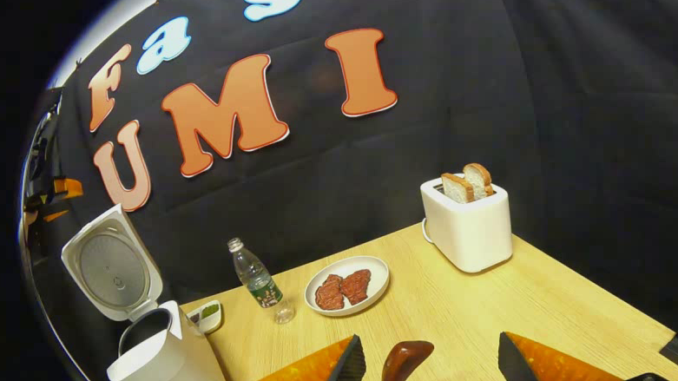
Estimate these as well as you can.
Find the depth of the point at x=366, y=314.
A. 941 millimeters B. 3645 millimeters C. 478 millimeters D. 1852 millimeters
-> C
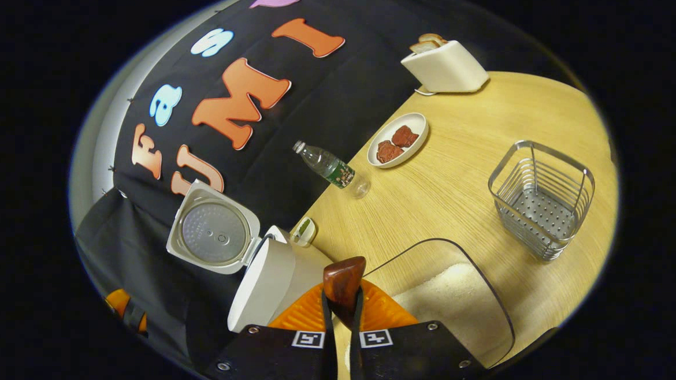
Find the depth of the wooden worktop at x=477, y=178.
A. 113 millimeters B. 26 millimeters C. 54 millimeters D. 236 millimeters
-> D
